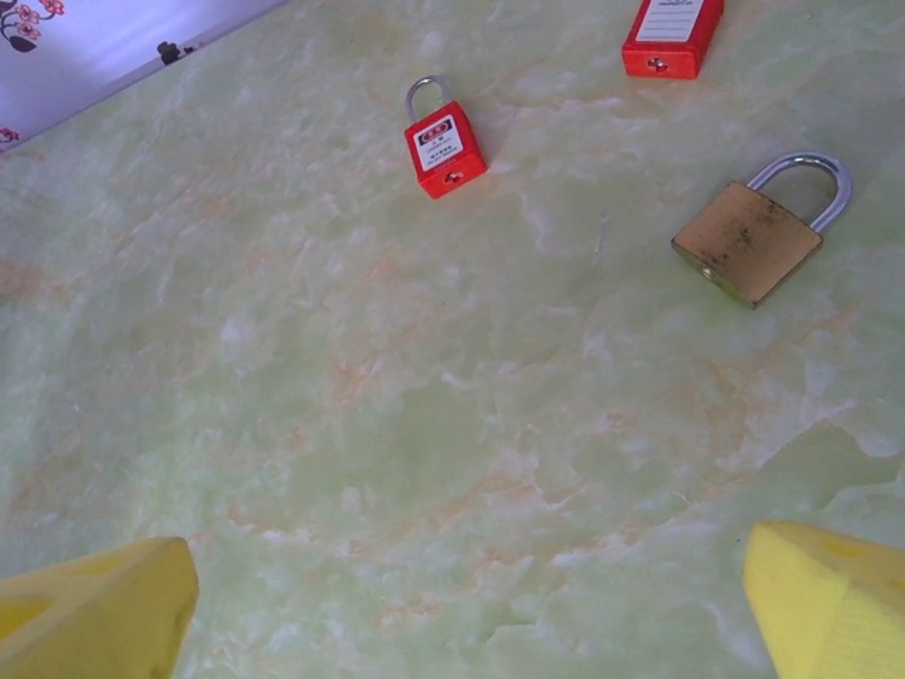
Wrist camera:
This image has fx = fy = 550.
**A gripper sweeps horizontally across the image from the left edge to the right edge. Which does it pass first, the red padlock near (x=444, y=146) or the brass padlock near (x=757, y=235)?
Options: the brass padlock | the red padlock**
the red padlock

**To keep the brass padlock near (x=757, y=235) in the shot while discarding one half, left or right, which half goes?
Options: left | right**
left

